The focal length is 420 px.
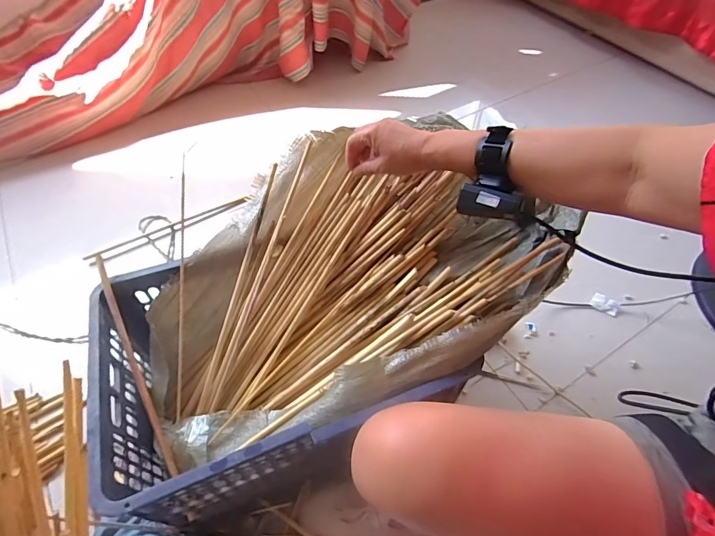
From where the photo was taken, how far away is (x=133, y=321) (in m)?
0.677

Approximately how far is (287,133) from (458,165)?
1043 millimetres

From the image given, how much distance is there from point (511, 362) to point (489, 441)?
1.942 ft

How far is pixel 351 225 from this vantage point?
65.5 cm

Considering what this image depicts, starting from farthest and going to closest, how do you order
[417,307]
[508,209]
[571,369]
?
[571,369] > [417,307] > [508,209]

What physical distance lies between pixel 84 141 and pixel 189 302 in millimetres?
958

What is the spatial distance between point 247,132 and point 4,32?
2.840 ft

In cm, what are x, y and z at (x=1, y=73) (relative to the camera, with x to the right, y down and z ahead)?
(-110.3, -60.4, 129.8)

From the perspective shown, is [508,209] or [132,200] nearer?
[508,209]

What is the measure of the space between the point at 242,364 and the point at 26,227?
86.2 cm

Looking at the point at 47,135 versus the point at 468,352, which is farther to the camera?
the point at 47,135

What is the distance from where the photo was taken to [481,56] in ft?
5.331

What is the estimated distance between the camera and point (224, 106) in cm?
150.9

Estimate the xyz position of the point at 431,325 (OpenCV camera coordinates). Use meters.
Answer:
(0.100, 0.078, 0.566)

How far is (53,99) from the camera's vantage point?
1.144 metres

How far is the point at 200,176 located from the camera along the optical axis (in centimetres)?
130.5

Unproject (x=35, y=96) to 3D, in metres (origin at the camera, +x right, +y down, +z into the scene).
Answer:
(-0.873, -0.466, 1.136)

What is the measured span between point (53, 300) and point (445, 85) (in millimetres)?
1372

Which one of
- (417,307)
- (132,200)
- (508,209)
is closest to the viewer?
(508,209)

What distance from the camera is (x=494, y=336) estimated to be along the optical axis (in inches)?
20.85

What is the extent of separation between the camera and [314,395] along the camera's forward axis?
22.62 inches

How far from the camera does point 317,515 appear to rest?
26.15 inches

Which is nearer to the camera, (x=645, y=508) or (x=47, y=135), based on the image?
(x=645, y=508)
